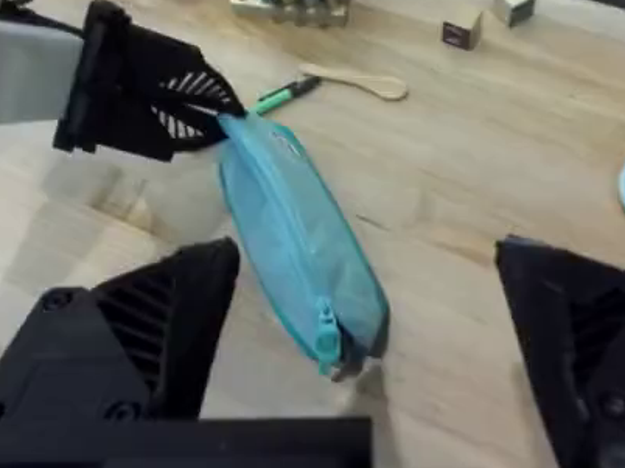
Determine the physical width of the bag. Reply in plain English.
roughly 7.9 cm
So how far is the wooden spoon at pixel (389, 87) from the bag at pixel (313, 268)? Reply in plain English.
Close to 23.1 cm.
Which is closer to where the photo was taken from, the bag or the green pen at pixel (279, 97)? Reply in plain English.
the bag
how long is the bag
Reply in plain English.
It's 22.0 cm long.
